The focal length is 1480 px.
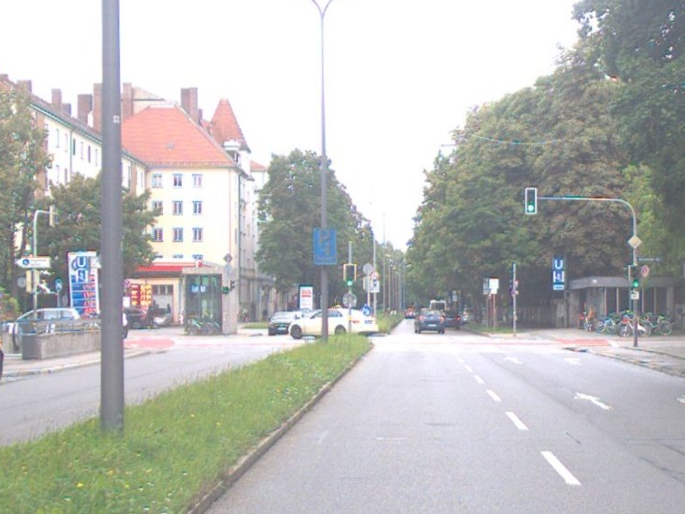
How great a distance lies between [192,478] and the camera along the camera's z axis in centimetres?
1093

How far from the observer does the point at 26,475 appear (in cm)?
923

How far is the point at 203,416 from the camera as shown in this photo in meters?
15.0

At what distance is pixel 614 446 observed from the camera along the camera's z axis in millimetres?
16296

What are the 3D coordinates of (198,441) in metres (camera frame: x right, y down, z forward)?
(-1.20, 1.46, 12.42)

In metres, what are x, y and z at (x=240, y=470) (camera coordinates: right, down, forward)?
(-0.88, 1.78, 12.96)

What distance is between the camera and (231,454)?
1236 centimetres

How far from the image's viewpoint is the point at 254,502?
1169 cm

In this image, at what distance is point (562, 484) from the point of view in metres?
12.8

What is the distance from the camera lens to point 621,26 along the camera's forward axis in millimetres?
32525

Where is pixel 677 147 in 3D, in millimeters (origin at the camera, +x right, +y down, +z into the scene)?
(7863, -2455, 34342)

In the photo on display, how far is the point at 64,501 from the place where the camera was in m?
8.66
